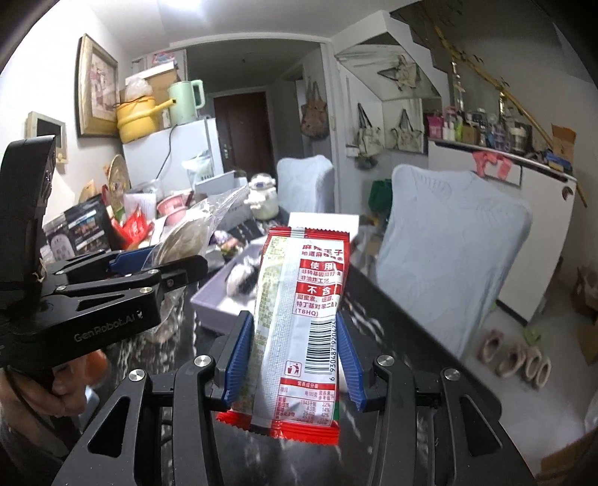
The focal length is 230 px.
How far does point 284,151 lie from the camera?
11.555 feet

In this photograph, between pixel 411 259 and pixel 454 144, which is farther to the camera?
pixel 454 144

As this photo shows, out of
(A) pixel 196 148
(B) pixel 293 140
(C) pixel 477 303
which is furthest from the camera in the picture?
(B) pixel 293 140

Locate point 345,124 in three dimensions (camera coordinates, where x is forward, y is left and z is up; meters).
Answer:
(1.832, -0.473, 1.198)

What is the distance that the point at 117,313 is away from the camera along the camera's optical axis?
0.076m

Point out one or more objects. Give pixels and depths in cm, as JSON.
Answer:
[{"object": "lavender open box", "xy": [217, 299], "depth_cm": 42.7}]

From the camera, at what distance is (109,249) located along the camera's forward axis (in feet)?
1.370

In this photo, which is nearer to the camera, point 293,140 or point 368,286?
point 368,286

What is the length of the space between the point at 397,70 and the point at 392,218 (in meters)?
2.268

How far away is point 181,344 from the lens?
34.7 cm

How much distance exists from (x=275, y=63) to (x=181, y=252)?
121.44 inches

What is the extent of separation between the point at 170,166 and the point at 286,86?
9.144ft

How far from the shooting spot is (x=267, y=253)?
147 millimetres

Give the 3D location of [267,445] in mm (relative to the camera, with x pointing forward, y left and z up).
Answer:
(197, 30, -219)

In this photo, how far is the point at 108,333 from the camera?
72 millimetres

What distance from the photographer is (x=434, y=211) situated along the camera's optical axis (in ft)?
1.742

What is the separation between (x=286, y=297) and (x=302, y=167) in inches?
33.69

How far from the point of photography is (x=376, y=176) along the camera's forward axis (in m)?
2.177
